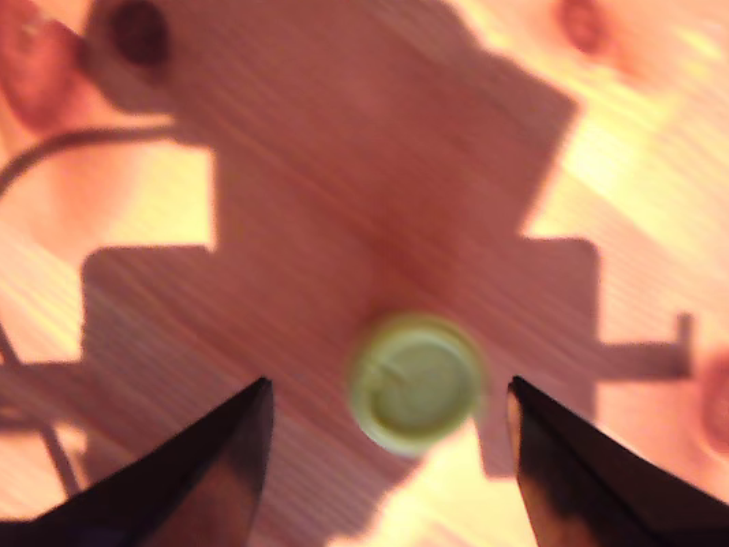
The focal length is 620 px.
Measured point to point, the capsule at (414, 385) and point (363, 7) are 9.2 cm apart.
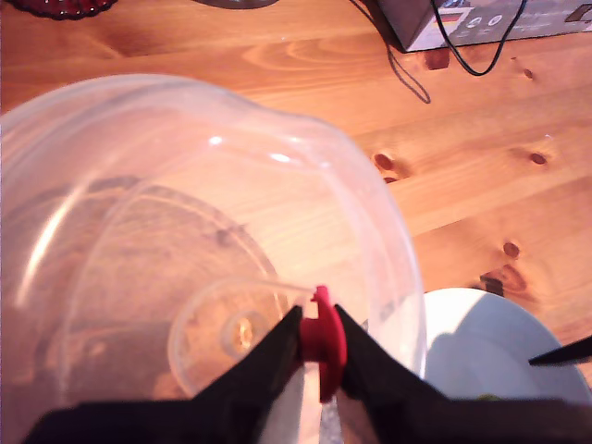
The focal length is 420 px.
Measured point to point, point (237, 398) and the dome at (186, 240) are 19.2 cm apart.
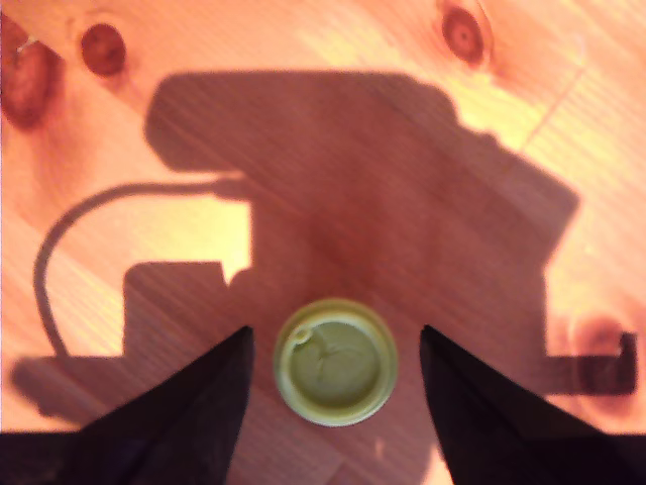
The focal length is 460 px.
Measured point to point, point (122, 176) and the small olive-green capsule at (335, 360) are 8.6 cm apart.
